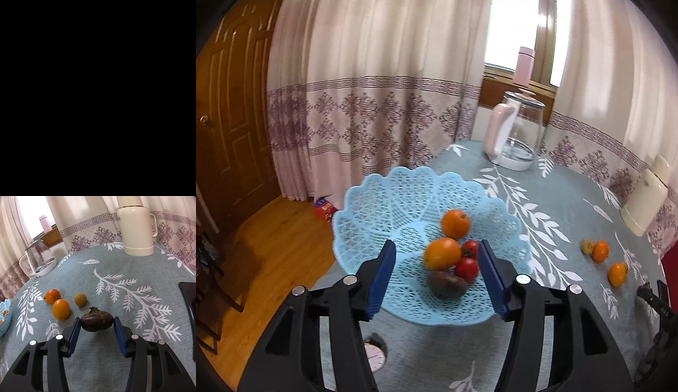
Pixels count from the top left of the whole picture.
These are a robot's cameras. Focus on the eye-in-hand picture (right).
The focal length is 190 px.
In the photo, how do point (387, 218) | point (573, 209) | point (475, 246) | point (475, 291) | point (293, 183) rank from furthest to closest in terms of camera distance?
point (293, 183)
point (573, 209)
point (387, 218)
point (475, 246)
point (475, 291)

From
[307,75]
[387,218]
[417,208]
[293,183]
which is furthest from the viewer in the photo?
[293,183]

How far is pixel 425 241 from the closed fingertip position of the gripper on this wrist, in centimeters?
10.3

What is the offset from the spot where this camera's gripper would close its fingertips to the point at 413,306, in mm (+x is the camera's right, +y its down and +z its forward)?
(-19, 63, 16)

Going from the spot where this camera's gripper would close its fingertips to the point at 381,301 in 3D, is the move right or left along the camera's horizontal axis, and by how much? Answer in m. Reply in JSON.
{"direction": "left", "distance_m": 0.027}

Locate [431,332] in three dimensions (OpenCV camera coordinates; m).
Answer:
(-0.004, 0.131, 0.146)

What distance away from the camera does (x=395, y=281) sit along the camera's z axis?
17.7 cm

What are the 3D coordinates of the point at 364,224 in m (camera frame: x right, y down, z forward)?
(-0.084, 0.032, 0.206)

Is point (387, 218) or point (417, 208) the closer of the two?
point (387, 218)

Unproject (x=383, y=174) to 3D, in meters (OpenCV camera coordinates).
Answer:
(-0.247, -0.111, 0.859)

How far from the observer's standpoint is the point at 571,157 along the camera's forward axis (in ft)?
1.77

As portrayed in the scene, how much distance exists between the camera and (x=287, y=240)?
0.93 metres

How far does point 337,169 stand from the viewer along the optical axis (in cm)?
101.1

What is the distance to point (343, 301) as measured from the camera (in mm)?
59

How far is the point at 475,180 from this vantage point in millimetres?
366

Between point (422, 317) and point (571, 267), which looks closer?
point (422, 317)

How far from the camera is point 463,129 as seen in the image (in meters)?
0.66

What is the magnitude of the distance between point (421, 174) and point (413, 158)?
1.695 feet

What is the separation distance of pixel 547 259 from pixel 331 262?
105.8 cm

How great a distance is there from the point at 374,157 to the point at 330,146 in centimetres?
42.9

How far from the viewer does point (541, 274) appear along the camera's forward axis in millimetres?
213

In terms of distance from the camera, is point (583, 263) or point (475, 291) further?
point (583, 263)

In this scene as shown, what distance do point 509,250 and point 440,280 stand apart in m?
0.09

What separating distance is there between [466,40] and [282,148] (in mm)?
1302

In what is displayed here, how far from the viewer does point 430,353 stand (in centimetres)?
12.9

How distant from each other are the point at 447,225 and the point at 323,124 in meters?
1.05

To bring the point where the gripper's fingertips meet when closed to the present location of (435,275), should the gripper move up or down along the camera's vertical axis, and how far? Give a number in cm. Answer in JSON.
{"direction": "down", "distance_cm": 4.1}
